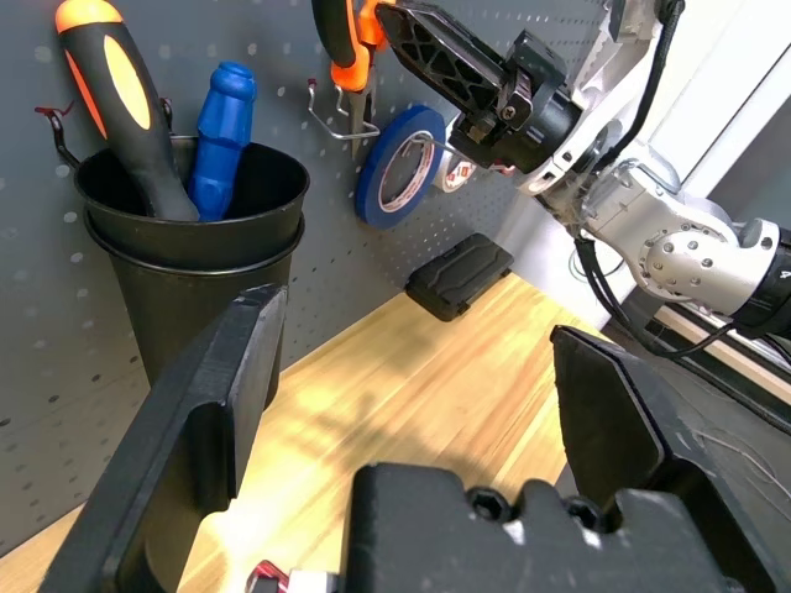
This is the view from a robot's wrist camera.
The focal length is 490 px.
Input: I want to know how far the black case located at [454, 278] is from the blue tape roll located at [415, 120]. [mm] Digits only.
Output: 304
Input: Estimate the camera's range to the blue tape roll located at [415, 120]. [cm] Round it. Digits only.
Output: 40
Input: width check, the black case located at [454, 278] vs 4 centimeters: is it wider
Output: Yes.
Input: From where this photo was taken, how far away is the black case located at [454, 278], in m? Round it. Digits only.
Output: 0.68
